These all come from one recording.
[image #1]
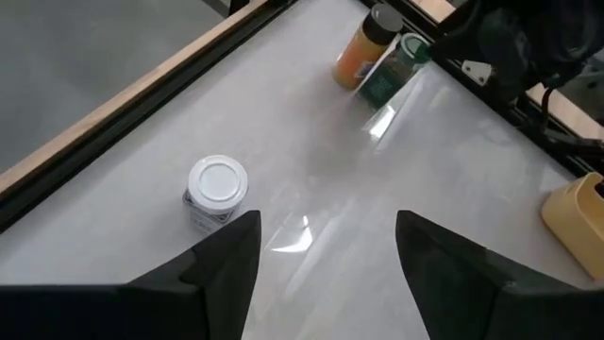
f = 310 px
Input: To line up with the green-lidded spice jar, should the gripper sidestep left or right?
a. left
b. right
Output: b.
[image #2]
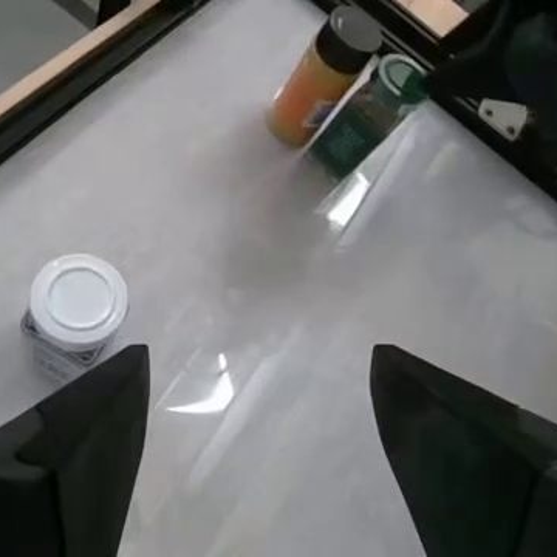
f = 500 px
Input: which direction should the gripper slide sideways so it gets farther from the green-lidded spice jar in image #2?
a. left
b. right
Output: a.
